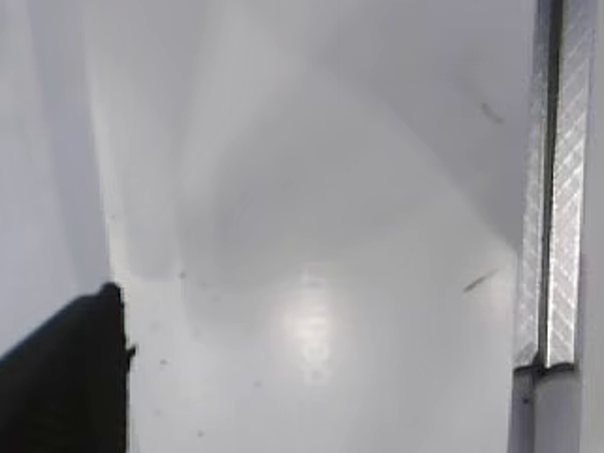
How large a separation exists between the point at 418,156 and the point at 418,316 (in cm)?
2.7

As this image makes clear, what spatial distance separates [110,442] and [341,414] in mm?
49

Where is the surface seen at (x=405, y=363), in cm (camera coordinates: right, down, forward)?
(1.7, 2.2, 15.0)

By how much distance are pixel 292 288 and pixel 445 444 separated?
1.57 inches

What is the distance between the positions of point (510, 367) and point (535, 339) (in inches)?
1.03

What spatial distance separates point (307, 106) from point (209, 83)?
0.048 ft

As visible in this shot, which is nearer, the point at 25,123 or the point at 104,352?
the point at 104,352

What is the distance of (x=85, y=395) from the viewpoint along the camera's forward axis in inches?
4.23

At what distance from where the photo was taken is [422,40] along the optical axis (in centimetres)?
12.7

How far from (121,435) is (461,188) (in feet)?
0.188

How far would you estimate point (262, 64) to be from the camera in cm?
13.2

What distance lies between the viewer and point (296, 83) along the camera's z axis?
13.2cm

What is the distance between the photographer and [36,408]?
9.5 centimetres

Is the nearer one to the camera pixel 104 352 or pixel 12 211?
pixel 104 352

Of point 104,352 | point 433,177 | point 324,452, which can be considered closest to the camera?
point 104,352

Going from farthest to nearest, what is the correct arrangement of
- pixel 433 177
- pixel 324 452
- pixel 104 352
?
pixel 324 452 > pixel 433 177 > pixel 104 352

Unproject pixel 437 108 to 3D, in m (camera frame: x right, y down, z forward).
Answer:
(0.019, -0.017, 0.130)

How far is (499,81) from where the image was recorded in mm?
128

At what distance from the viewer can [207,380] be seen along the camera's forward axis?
0.155 meters

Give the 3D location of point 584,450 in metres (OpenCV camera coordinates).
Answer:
(0.062, 0.049, 0.203)

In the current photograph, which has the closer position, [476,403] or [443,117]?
[443,117]

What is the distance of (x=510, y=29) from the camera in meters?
0.125

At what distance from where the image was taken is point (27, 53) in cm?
16.3
